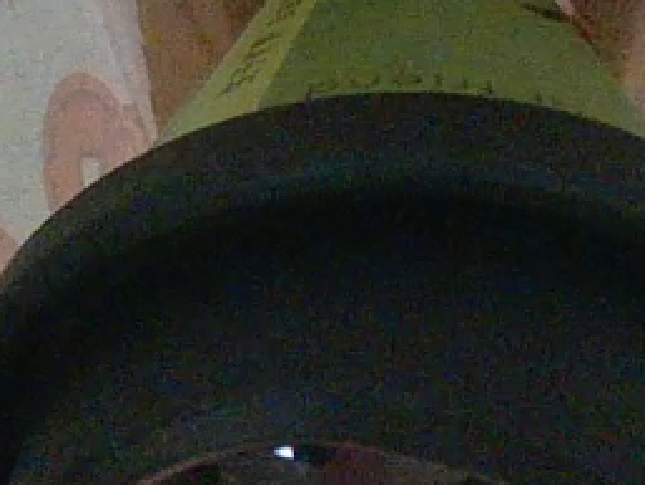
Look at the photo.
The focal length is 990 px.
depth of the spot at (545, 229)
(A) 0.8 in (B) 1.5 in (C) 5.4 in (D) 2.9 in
D
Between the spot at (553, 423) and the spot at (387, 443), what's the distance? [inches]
0.4 in.
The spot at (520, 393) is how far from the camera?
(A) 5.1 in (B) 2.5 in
B
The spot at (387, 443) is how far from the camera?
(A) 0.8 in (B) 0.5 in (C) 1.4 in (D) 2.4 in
D
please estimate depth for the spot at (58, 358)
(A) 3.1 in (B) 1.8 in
A
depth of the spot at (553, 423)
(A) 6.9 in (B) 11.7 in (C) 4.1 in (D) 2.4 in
D
